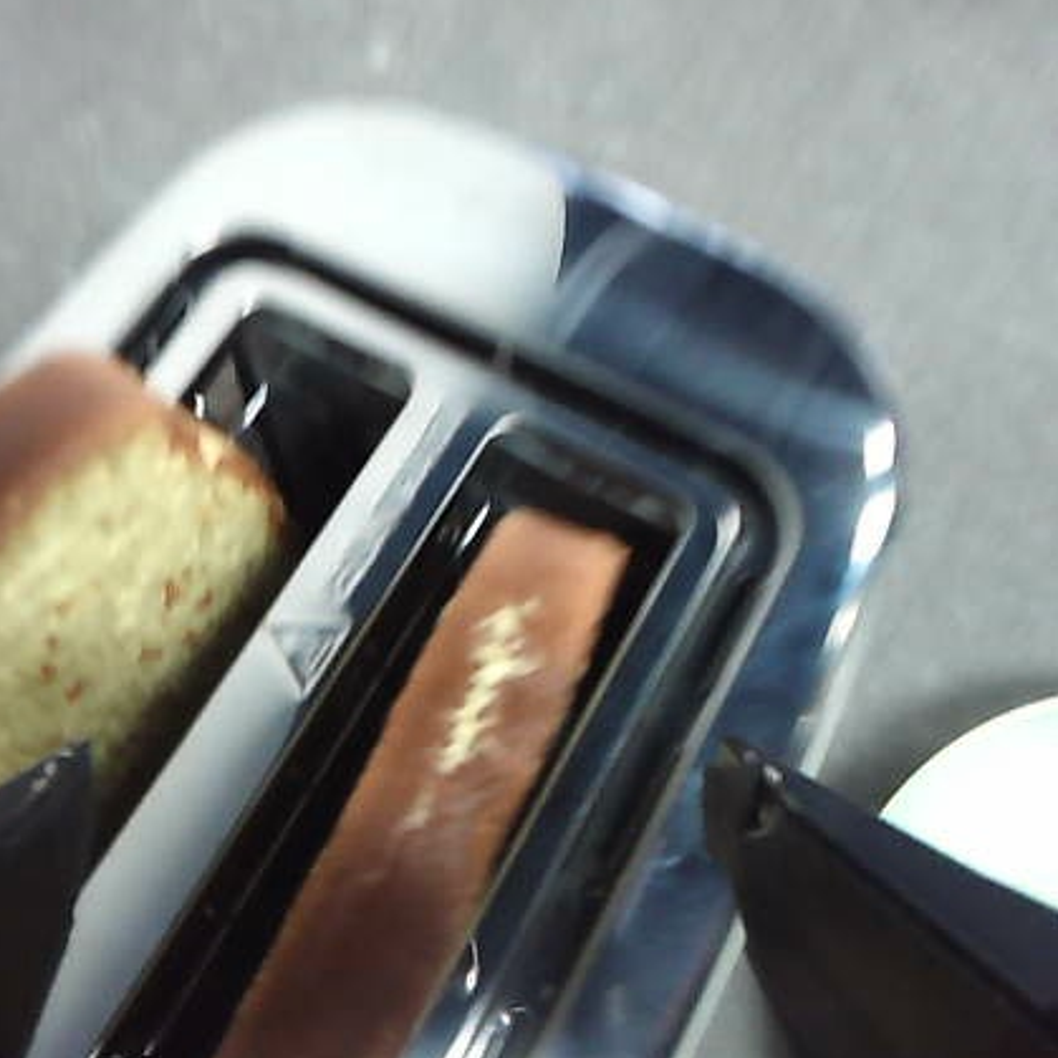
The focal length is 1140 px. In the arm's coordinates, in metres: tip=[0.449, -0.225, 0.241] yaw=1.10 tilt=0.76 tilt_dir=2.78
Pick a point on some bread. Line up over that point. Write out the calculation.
Bread: pixel (369, 943)
Where the gripper would land: (406, 786)
Offset right in the image ≈ -0.004 m
Offset up in the image ≈ -0.017 m
Image right, in the arm's axes = (cos(yaw), sin(yaw)) = (cos(1.10), sin(1.10)) = (0.454, 0.891)
Image up, in the arm's axes = (-sin(yaw), cos(yaw)) = (-0.891, 0.454)
Move = offset right × image right + offset up × image up = -0.004 × (0.454, 0.891) + (-0.017) × (-0.891, 0.454) = (0.013, -0.011) m
Target = tip + move = (0.449, -0.225) + (0.013, -0.011) = (0.462, -0.236) m
Length of the move = √(0.013² + (-0.011)²) = 0.017 m
Lined up to begin with (within 0.02 m)? 0.017 < 0.02, so yes
